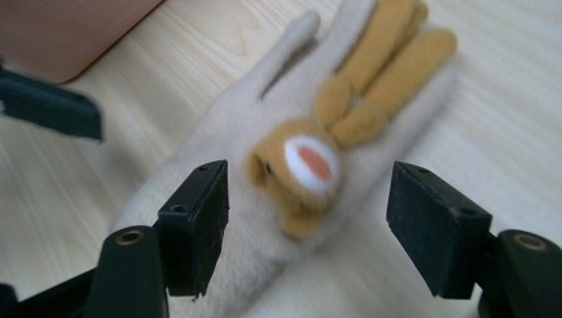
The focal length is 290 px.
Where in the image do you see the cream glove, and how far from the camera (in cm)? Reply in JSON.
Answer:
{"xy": [239, 219], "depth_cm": 12.9}

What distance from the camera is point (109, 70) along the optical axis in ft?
0.739

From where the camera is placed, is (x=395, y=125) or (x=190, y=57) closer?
(x=395, y=125)

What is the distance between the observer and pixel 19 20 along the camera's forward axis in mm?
169

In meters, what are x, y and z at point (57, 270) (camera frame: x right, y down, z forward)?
(-0.143, 0.072, 0.183)

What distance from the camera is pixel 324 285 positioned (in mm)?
145

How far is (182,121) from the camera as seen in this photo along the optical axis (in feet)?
0.642

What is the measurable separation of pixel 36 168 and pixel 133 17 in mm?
135

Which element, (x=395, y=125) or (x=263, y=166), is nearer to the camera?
(x=263, y=166)

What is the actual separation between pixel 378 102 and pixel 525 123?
78 millimetres

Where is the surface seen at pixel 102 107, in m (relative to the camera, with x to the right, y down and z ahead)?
(-0.134, -0.039, 0.216)

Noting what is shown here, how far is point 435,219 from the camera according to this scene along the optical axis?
74mm

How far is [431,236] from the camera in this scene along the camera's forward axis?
0.249 feet

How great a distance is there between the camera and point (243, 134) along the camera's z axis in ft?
0.479

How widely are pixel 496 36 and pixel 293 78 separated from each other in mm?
120

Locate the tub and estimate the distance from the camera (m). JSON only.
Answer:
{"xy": [73, 33], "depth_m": 0.195}

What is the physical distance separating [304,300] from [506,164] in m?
0.122

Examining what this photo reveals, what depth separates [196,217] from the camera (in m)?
0.066

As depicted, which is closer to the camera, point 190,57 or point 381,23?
point 381,23
